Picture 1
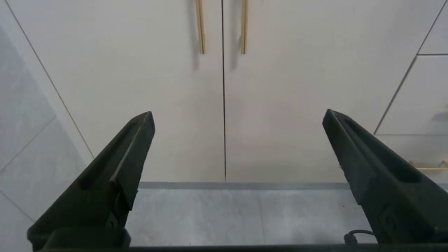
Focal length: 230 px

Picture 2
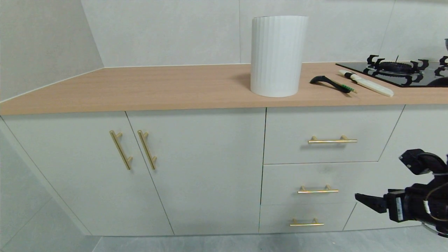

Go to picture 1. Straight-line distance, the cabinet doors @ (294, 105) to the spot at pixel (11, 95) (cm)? It's about 59 cm.
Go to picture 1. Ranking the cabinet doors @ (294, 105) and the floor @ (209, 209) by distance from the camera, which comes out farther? It would be the floor.
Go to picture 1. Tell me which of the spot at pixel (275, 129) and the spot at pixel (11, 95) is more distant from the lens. I think the spot at pixel (275, 129).
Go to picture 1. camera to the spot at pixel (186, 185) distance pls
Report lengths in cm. Maybe 84 cm.
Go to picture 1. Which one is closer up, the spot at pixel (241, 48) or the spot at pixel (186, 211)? That would be the spot at pixel (241, 48).
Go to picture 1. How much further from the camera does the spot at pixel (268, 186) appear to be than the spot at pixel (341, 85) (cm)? by 32 cm
